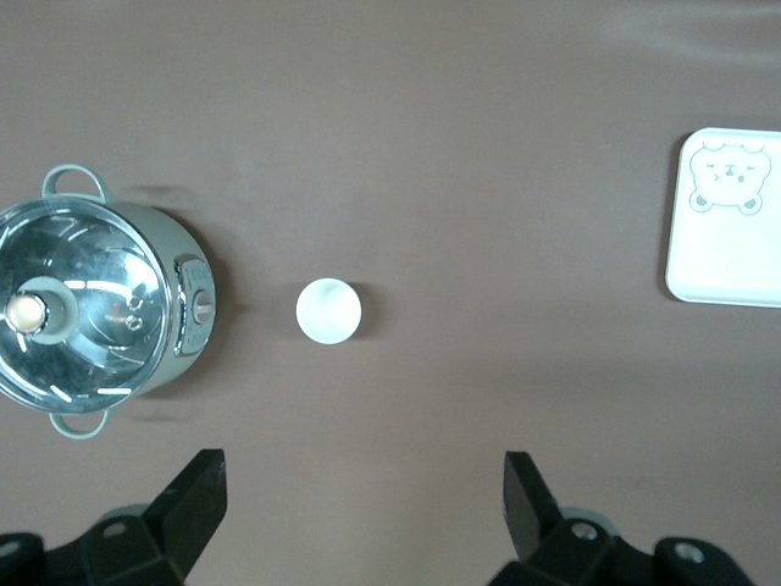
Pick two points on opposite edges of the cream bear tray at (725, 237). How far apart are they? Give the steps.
Actual size ≈ 22.4 cm
Edge pixels: (723, 128), (723, 303)
Size in the image = 303 − 128 = 175 px
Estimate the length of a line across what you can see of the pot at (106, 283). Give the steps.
Actual size ≈ 26.0 cm
Edge pixels: (17, 400), (153, 209)
Size in the image = √((153 − 17)² + (400 − 209)²) = 234 px
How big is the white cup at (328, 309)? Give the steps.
Actual size ≈ 7.7 cm
Edge pixels: (328, 278), (328, 343)
Size in the image = 343 − 278 = 65 px
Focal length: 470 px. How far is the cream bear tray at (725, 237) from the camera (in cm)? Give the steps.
Depth = focal length × actual size ÷ size in the image = 470 × 22.4 ÷ 175 = 60.2 cm
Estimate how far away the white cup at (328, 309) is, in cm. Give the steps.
Depth = focal length × actual size ÷ size in the image = 470 × 7.7 ÷ 65 = 55.7 cm
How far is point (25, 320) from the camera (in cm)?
46.0
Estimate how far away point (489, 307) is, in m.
0.633
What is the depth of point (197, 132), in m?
0.626
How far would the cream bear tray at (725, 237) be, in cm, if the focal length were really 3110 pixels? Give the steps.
Depth = focal length × actual size ÷ size in the image = 3110 × 22.4 ÷ 175 = 398.1 cm
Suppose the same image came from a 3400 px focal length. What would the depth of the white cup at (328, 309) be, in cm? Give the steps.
Depth = focal length × actual size ÷ size in the image = 3400 × 7.7 ÷ 65 = 402.8 cm
